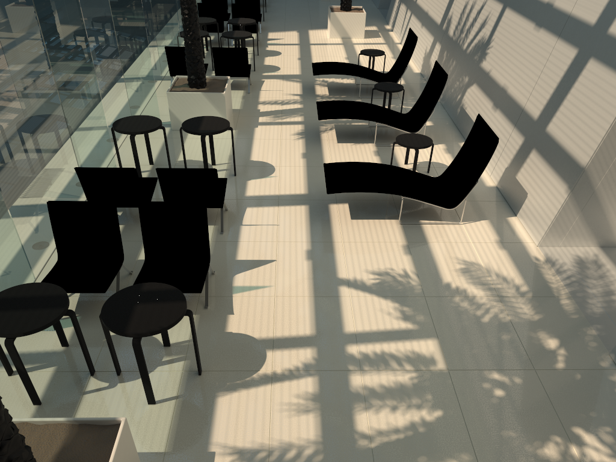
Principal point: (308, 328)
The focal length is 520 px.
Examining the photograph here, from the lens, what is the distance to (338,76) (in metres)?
12.1

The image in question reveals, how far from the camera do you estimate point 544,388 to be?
475 cm

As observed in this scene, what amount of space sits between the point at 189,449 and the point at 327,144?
255 inches

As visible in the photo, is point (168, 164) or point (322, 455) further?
point (168, 164)

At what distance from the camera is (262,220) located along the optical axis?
6.97 metres

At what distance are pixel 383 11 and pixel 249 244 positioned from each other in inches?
624

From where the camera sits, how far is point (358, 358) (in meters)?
4.99

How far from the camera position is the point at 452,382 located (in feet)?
15.7

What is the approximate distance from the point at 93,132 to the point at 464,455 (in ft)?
19.4

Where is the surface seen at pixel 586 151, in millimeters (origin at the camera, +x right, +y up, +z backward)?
(3159, 2002, -5941)

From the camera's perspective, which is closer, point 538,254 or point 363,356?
point 363,356

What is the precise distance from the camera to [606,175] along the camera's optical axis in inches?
236

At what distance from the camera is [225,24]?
16094mm

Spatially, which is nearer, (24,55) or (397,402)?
(397,402)

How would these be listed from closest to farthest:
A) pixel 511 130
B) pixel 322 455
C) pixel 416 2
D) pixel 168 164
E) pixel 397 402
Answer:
pixel 322 455, pixel 397 402, pixel 511 130, pixel 168 164, pixel 416 2

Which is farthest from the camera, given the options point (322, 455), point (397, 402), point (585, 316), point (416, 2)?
point (416, 2)

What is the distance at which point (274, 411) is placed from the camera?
14.7 ft

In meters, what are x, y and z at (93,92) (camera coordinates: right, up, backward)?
(-2.63, 2.89, -6.44)

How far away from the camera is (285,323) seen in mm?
5366

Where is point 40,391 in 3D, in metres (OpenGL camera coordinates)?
(-2.34, -0.55, -4.59)

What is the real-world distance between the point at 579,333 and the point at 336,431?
9.30 feet

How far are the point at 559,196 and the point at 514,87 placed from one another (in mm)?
2528

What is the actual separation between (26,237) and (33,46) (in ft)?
7.11
